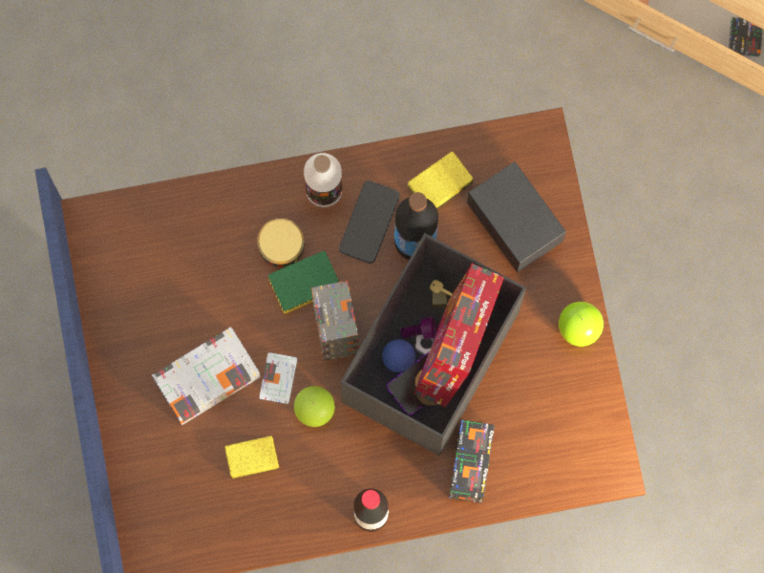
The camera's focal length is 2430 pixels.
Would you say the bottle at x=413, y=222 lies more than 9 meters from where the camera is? no
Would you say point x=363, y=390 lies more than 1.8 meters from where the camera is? yes
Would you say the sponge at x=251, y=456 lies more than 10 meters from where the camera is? no
